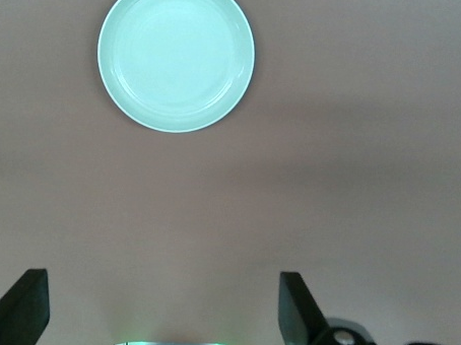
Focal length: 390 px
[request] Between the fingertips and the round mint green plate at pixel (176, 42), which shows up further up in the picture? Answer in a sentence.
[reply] In the picture, the round mint green plate at pixel (176, 42) appears further up.
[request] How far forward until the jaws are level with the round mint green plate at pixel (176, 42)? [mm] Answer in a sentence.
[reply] Projected onto the approach axis, the distance from the fingertips to the round mint green plate at pixel (176, 42) comes to 367 mm.
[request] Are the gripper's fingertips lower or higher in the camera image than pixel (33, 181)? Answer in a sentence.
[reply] In the camera image, the gripper's fingertips appear lower than pixel (33, 181).
